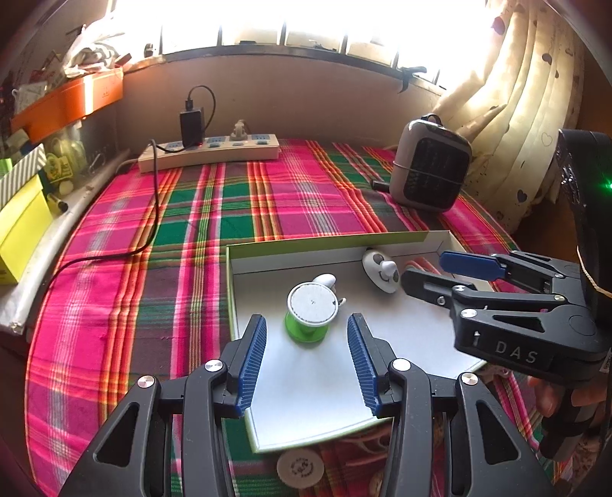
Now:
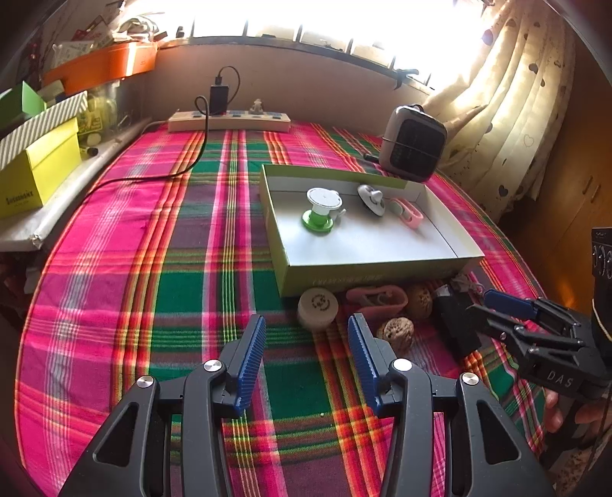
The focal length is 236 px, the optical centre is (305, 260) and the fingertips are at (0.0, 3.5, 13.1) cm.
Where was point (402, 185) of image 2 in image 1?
[421, 238]
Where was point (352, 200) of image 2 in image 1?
[356, 272]
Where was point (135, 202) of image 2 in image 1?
[94, 295]
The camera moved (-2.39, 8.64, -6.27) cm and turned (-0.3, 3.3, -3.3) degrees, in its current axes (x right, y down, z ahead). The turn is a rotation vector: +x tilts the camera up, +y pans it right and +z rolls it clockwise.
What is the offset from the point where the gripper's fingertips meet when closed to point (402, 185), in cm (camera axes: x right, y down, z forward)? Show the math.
Match in image 1: (421, 238)
Lens distortion: too large to triangulate
Depth ~ 30.2 cm
Right of the camera ~ 13.6 cm
Down from the camera ~ -10.5 cm
From the fingertips = (right, down, depth) - fingertips = (13.6, -10.5, 30.2) - (0.0, 3.5, 13.1) = (13.6, -14.0, 17.1) cm
Between the fingers? no
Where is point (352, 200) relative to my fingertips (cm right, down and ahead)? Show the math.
Match in image 1: (356, 272)
Lens distortion: small
Corrected for the turn = (356, 272) rotated by (0.3, -3.3, 3.3) degrees = (341, 273)
Parallax in y = 273 - 200 = 73 px
Pixels from centre = 273 - 260 = 13 px
Depth = (focal length * move down - pixels from centre * move ahead) / parallax = (236 * 8.64 - 13 * (-6.27)) / 73 = (2039.04 - (-81.51)) / 73 = 2120.55 / 73 = 29.0 cm
Right of the camera ~ 6.0 cm
Down from the camera ~ -7.6 cm
From the fingertips = (right, down, depth) - fingertips = (6.0, -7.6, 29.0) - (0.0, 3.5, 13.1) = (6.0, -11.1, 15.9) cm
Between the fingers? no
